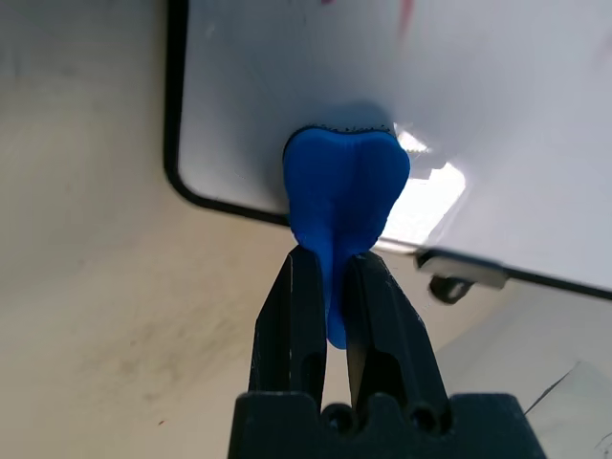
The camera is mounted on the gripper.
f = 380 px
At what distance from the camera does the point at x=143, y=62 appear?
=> The camera is 9.4 centimeters from the point at x=143, y=62.
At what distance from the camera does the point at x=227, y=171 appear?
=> The camera is 12.3 centimeters from the point at x=227, y=171.
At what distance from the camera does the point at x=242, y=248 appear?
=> The camera is 16.0 centimeters from the point at x=242, y=248.
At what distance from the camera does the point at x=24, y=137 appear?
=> The camera is 8.6 centimeters from the point at x=24, y=137.
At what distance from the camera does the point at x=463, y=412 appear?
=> The camera is 6.3 centimeters from the point at x=463, y=412.
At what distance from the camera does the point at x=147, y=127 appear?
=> The camera is 10.4 centimeters from the point at x=147, y=127.
